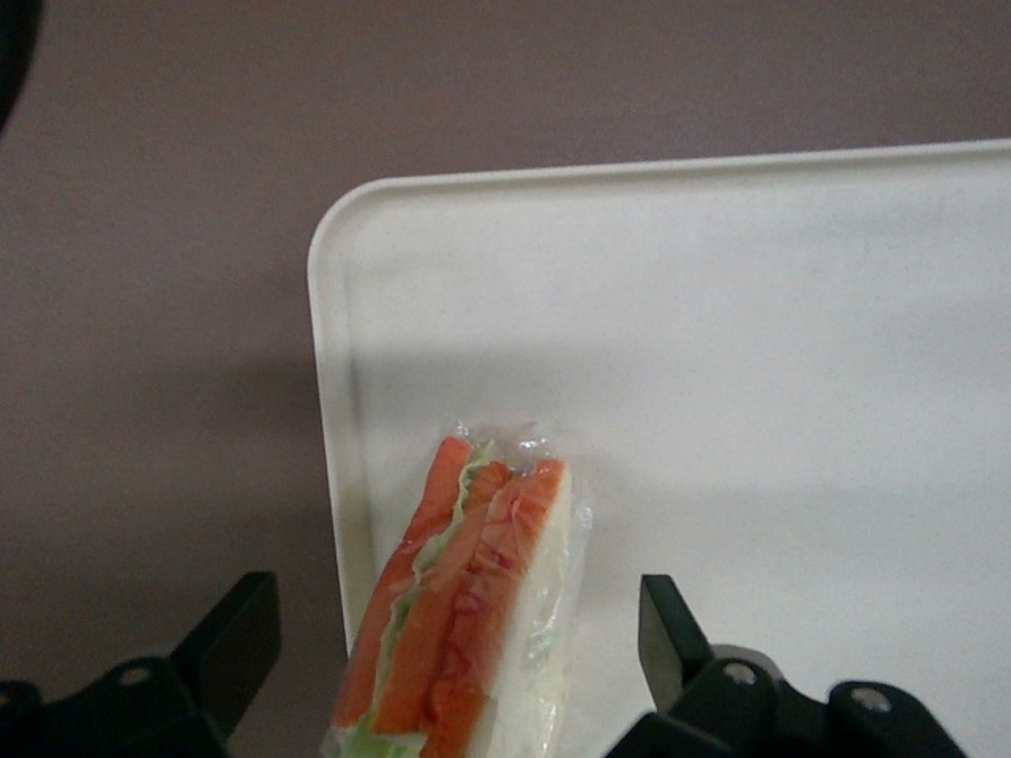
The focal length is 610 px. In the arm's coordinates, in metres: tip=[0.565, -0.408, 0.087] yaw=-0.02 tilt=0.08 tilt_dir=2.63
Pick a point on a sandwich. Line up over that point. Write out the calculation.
Sandwich: pixel (474, 616)
Going straight down, the gripper lands at: (468, 568)
Gap right in the picture ≈ 0.002 m
Gap up in the picture ≈ -0.010 m
Picture right, in the arm's axes = (cos(yaw), sin(yaw)) = (cos(-0.02), sin(-0.02)) = (1.000, -0.020)
Picture up, in the arm's axes = (-sin(yaw), cos(yaw)) = (0.020, 1.000)
Move = gap right * picture right + gap up * picture up = 0.002 * (1.000, -0.020) + (-0.010) * (0.020, 1.000) = (0.002, -0.010) m
New position = tip + move = (0.565, -0.408) + (0.002, -0.010) = (0.567, -0.418) m
Length of the move = sqrt(0.002^2 + (-0.010)^2) = 0.010 m
Lined up to begin with (within 0.02 m)? 0.010 < 0.02, so yes
